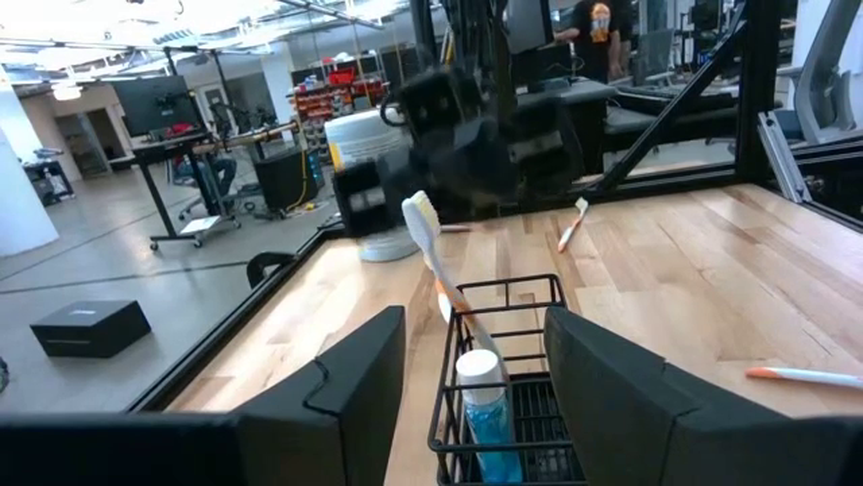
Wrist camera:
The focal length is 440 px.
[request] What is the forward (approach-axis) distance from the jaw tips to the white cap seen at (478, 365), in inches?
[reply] Approximately 4.2 inches.
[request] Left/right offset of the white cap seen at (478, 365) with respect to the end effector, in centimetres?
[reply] Right: 1.3 centimetres.
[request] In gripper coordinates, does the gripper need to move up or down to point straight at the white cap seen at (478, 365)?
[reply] Down.
